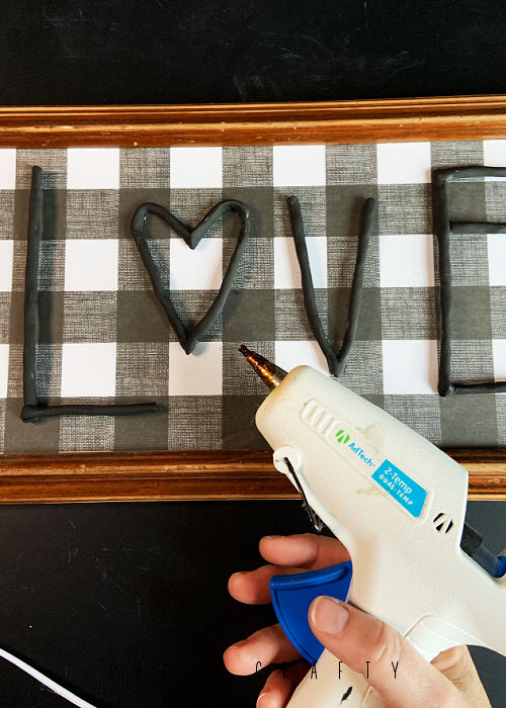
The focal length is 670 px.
What's the span of the glue gun nozzle along its longest direction? In inches, please. A rough figure will do. 1
the black clay heart how wide
In inches, please. A rough figure will do. 2
Estimate the distance between the camera and the glue gun nozzle. In inches, please. A rough figure will do. 12
